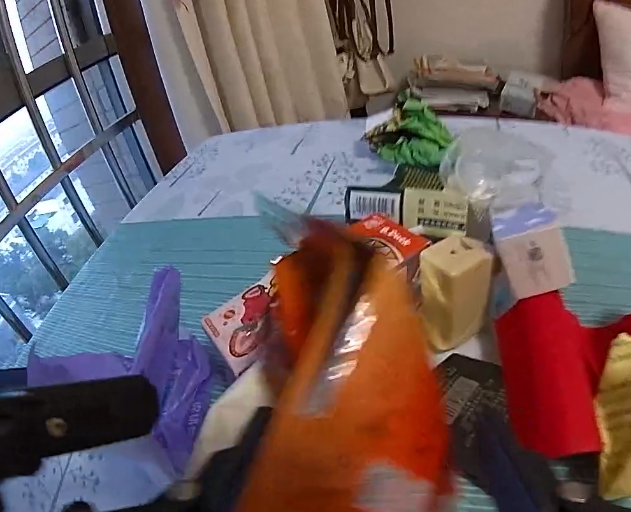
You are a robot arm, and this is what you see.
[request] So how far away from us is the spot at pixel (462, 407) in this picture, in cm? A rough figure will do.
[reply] The depth is 17 centimeters.
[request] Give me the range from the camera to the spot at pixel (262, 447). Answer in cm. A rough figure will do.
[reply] Maybe 8 centimeters.
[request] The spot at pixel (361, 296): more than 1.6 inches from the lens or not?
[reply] yes
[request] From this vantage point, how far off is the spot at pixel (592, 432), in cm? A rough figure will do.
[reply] Looks like 12 centimeters.
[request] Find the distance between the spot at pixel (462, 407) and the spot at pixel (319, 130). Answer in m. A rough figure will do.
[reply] It comes to 0.43 meters.
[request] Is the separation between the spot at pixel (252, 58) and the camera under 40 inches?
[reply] yes
